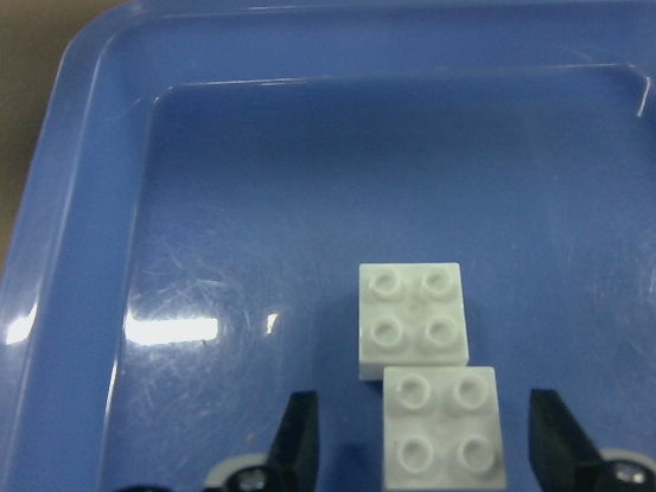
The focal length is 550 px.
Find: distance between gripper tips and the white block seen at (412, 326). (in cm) roughly 2.8 cm
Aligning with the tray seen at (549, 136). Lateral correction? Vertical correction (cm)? right by 5.7 cm, up by 8.7 cm
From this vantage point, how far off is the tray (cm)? roughly 22.8 cm
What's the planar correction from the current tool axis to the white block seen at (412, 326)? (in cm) left by 0.3 cm, up by 2.7 cm
